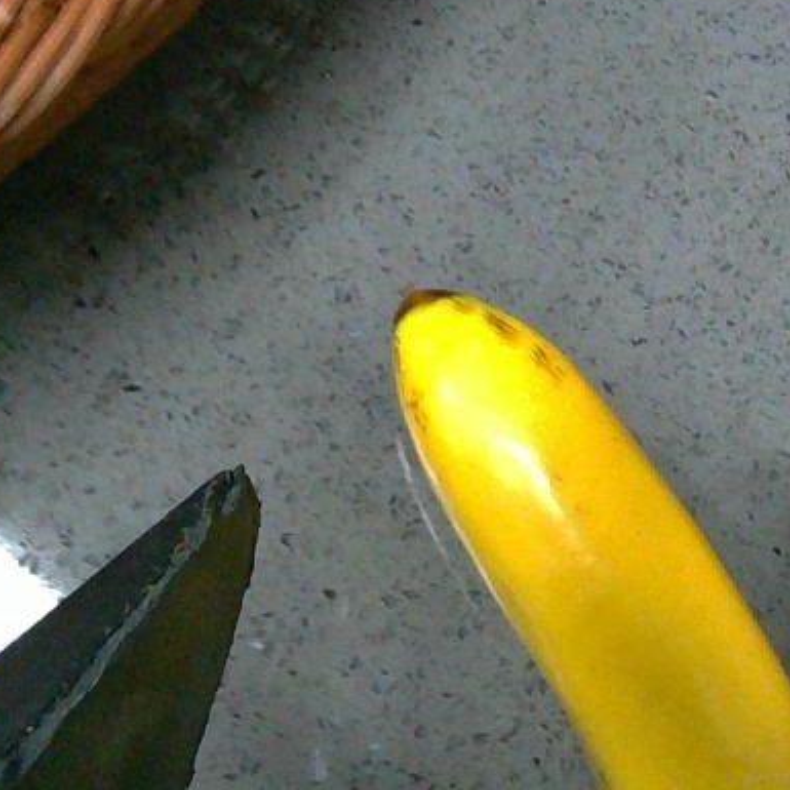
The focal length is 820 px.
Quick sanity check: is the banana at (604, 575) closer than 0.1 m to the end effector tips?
Yes
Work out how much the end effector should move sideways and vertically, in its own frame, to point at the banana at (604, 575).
Right by 0.010 m / down by 0.037 m
